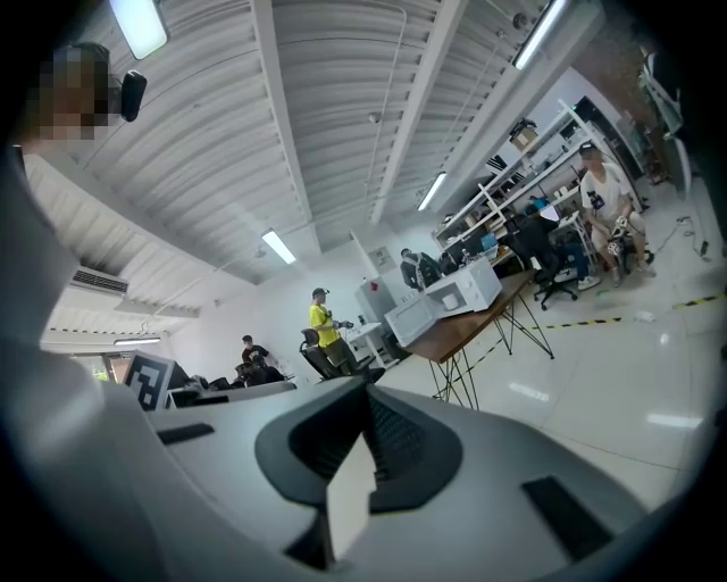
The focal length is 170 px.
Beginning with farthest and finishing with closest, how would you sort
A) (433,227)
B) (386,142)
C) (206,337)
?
(433,227) > (206,337) > (386,142)

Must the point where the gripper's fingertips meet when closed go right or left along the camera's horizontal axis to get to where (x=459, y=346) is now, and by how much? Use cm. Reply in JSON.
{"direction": "right", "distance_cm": 42.9}

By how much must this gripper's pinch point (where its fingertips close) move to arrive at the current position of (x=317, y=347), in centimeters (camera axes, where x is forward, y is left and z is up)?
(129.1, 39.1, -44.8)

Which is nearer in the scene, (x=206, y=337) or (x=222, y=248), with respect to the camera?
(x=222, y=248)

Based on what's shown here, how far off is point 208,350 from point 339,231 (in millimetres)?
4288

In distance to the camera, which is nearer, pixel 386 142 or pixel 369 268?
pixel 386 142

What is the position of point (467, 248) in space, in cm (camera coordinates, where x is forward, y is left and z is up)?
(314.6, -210.9, 82.4)

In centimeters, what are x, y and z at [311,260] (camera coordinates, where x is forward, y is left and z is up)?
(388.8, 122.0, 65.2)

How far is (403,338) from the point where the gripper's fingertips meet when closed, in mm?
1013

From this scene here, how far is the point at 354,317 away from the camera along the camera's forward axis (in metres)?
3.741

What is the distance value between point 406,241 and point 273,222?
3.109 meters

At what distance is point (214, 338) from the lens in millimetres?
3253

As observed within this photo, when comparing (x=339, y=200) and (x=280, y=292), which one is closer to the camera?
(x=339, y=200)

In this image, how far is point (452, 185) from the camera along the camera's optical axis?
3556 mm

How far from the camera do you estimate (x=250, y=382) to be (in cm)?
188.9

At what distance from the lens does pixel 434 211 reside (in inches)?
180.85

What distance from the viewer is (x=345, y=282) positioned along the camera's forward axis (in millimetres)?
3876

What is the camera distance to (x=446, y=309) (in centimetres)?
114.9

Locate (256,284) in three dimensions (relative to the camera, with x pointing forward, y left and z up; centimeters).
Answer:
(356.1, 247.3, 9.2)

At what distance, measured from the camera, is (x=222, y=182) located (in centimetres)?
133.6

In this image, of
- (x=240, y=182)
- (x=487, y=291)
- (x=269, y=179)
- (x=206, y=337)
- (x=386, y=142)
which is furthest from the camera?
(x=206, y=337)

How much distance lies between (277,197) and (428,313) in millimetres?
2301

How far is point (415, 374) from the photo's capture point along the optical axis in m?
2.106

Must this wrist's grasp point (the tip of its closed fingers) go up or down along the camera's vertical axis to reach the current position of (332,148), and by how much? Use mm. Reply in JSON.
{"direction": "up", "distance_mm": 1752}

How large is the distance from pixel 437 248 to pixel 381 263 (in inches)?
68.22

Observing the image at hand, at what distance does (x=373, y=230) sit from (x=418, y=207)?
1.203m

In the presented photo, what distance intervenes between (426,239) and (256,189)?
3.979 meters
